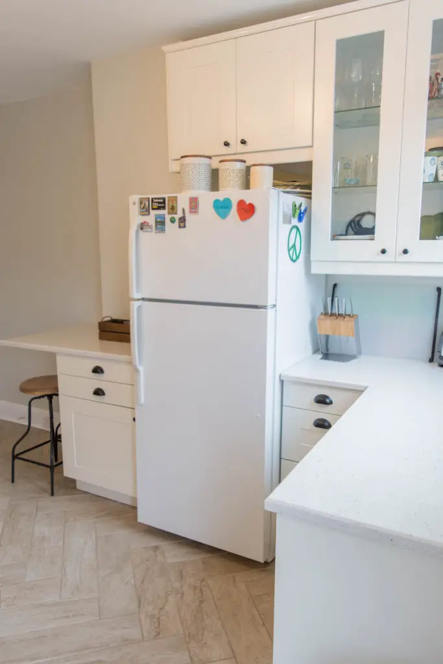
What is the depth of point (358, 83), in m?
2.10
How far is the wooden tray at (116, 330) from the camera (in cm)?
280.9
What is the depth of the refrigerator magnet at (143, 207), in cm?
221.1
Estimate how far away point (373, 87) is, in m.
2.06
